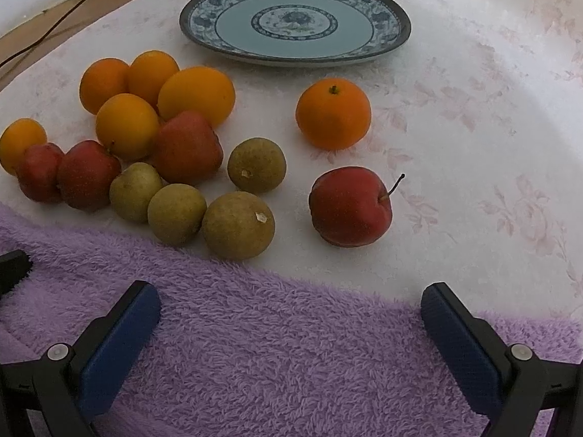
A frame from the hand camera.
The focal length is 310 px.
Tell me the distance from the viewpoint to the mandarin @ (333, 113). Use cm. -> The mandarin @ (333, 113) sits about 13.4 cm away.
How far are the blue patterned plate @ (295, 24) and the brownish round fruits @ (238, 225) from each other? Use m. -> approx 0.183 m
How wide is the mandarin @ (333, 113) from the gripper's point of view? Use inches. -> Looks like 1.4 in.
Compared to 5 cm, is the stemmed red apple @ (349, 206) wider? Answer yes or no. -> No
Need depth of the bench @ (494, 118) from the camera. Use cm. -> About 17.4 cm.
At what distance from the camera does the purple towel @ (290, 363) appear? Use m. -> Depth: 0.095 m.
